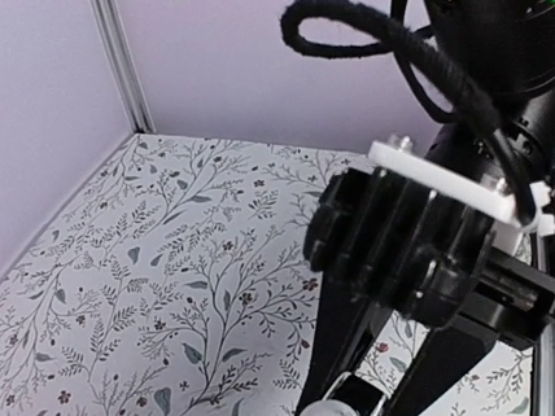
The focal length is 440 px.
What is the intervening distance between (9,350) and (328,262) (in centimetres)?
56.4

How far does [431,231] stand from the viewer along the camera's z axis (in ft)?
0.255

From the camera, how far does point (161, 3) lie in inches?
27.12

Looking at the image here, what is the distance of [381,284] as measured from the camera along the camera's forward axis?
0.078m

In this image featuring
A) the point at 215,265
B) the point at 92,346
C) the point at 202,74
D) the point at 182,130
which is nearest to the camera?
the point at 92,346

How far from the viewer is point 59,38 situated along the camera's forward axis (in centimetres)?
65.1

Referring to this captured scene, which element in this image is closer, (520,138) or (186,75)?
(520,138)

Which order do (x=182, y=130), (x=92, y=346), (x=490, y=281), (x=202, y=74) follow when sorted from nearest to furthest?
1. (x=490, y=281)
2. (x=92, y=346)
3. (x=202, y=74)
4. (x=182, y=130)

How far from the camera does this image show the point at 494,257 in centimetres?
13.9

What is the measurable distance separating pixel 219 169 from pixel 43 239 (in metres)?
0.307

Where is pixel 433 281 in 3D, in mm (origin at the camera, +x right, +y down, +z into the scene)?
(27, 13, 74)

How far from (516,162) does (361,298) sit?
3.19 inches

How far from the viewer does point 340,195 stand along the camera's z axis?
0.089 meters

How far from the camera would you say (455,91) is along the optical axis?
8.6 centimetres

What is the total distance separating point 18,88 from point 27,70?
0.033m

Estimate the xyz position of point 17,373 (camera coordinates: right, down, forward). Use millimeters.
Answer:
(-325, 198, 457)

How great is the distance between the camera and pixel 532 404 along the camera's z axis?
0.349 m

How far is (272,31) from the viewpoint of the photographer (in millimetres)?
657

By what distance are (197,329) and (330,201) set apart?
1.391 ft

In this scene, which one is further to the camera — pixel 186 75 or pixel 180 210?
pixel 186 75

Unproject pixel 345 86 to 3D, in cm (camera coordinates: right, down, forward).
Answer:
(10.5, -19.2, 67.3)

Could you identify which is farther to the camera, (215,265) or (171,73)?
(171,73)

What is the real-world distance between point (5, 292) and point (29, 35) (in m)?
0.390
